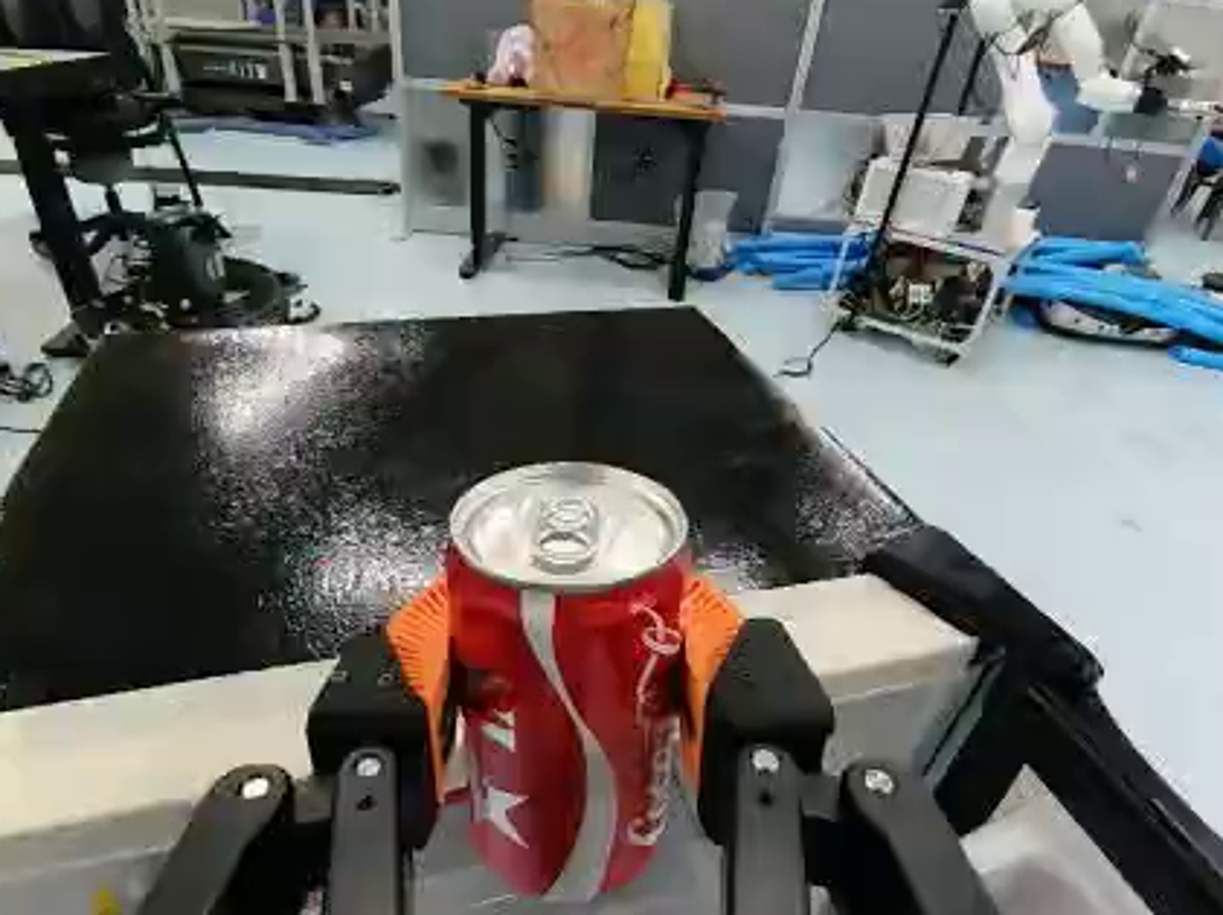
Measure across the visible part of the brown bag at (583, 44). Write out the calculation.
Actual span ≈ 29.2 cm
Endpoints: (535, 39), (624, 50)
Apparent span = √((624 - 535)² + (50 - 39)²) = 90 px
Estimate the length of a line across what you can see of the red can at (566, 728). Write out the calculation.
Actual span ≈ 11.5 cm
Endpoints: (566, 463), (566, 899)
Apparent span = 899 - 463 = 436 px
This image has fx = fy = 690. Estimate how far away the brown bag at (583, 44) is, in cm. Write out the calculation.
Depth = focal length × actual span / apparent span = 690 × 29.2 / 90 = 223.9 cm
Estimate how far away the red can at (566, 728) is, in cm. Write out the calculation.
Depth = focal length × actual span / apparent span = 690 × 11.5 / 436 = 18.2 cm
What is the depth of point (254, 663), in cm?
26.8
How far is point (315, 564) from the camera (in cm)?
31.5
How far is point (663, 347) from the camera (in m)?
0.540
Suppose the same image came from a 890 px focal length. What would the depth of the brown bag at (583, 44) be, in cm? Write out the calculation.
Depth = focal length × actual span / apparent span = 890 × 29.2 / 90 = 288.8 cm
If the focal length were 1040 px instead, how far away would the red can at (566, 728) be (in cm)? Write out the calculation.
Depth = focal length × actual span / apparent span = 1040 × 11.5 / 436 = 27.4 cm
